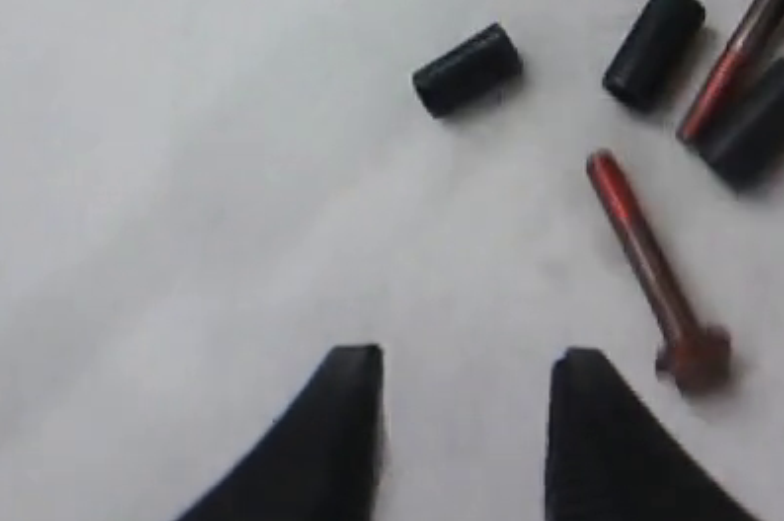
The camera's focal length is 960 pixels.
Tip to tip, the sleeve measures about 3.5 centimetres.
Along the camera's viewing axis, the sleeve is 31.6 centimetres out.
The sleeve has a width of 1.9 centimetres.
